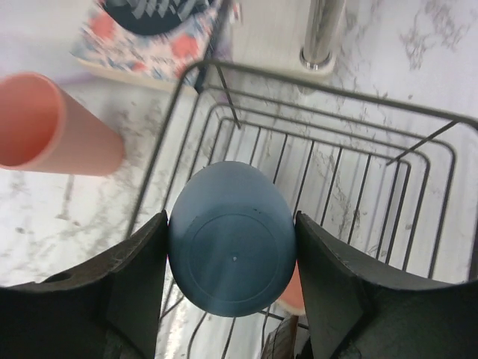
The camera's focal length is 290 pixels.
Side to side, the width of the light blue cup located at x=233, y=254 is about 5.3 centimeters.
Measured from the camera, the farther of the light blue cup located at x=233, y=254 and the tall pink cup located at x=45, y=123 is the tall pink cup.
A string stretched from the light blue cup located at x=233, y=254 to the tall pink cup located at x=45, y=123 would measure 29.0 centimeters.
